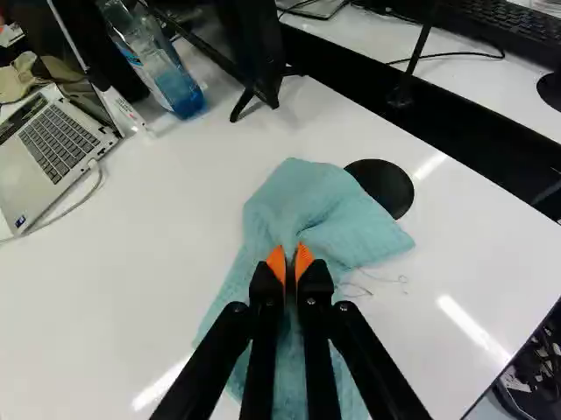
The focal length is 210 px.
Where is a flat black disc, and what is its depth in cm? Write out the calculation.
Location: (383, 187)
Endpoints: (361, 159), (410, 206)
Size in the image = √((410 − 361)² + (206 − 159)²) = 68 px
Real size ≈ 8.2 cm
Depth = focal length × real size ÷ size in the image = 210 × 8.2 ÷ 68 = 25.3 cm
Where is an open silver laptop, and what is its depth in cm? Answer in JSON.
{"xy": [57, 144], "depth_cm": 38.7}
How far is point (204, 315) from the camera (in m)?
0.218
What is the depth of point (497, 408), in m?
0.671
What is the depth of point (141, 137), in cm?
36.8
